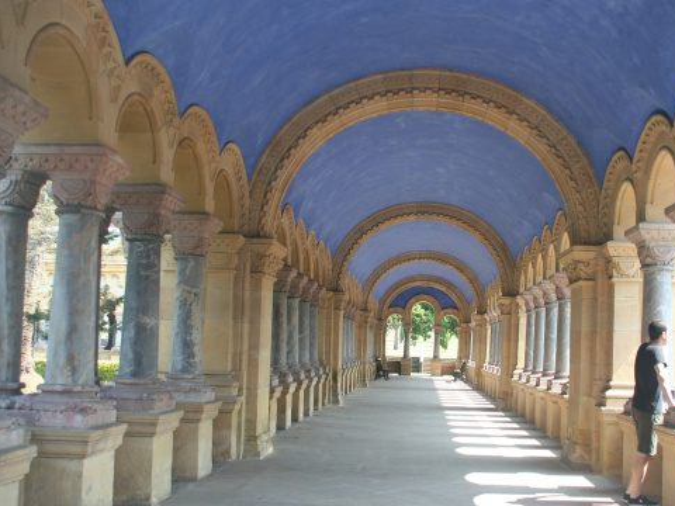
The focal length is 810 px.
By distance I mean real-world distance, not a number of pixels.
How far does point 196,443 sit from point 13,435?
423 cm

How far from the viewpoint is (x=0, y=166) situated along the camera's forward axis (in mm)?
5016

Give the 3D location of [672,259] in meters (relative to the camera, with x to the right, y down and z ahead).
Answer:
(3.78, 0.07, 8.93)

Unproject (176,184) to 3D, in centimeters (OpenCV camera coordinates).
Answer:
(-193, -82, 983)

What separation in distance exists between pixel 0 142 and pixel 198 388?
4804mm

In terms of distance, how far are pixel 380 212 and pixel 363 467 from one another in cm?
1143

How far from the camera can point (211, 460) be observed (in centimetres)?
978

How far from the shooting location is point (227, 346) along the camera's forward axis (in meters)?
10.9

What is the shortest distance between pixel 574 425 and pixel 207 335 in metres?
5.09

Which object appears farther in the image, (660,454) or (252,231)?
(252,231)

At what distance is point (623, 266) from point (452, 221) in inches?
426

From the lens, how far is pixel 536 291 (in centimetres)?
1694

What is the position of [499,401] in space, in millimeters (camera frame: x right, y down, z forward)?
(4155, 3797, 20482)

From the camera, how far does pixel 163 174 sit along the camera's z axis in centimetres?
820

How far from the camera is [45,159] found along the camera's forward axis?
21.9 feet

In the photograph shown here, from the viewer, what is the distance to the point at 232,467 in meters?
10.1

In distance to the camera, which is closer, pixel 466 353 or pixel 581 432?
pixel 581 432

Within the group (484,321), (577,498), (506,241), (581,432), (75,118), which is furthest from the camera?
(484,321)

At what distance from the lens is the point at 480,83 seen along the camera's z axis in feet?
37.9

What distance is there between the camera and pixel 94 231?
678 cm

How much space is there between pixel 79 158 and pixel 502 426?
11603mm

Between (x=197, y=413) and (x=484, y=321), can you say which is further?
(x=484, y=321)

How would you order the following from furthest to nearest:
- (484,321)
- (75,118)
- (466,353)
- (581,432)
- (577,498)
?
(466,353)
(484,321)
(581,432)
(577,498)
(75,118)
